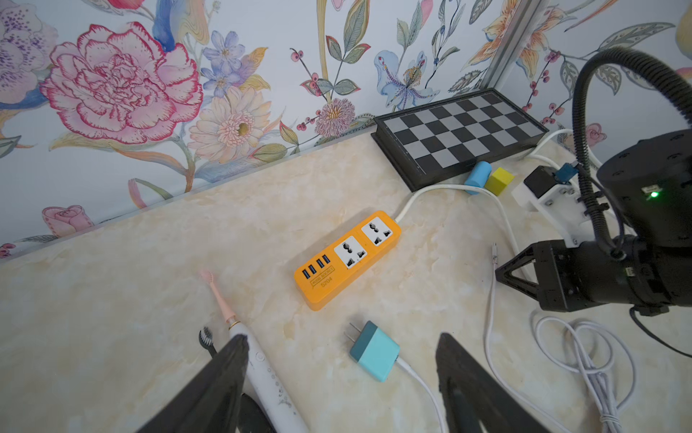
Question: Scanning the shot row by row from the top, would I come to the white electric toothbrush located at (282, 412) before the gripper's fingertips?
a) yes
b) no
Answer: b

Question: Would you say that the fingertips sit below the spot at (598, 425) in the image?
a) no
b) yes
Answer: a

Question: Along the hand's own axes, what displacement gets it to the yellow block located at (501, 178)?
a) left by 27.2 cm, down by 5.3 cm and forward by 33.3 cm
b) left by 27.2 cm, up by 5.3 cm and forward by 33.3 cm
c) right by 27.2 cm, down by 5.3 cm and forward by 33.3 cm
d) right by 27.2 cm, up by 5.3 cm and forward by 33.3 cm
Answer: c

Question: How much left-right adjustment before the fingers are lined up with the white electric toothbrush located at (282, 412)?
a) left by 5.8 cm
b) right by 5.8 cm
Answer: a

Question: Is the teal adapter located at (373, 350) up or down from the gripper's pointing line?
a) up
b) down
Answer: b

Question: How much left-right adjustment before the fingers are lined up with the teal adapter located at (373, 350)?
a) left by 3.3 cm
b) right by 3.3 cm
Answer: b

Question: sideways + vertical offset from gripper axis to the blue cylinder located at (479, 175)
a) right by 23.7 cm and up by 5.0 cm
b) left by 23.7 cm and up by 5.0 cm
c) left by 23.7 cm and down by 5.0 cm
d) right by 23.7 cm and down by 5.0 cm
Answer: d

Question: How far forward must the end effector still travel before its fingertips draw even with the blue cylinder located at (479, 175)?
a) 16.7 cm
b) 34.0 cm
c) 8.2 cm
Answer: b

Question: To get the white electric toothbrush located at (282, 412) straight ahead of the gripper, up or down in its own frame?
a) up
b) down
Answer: b

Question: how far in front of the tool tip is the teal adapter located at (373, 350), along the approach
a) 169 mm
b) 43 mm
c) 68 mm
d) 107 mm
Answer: d

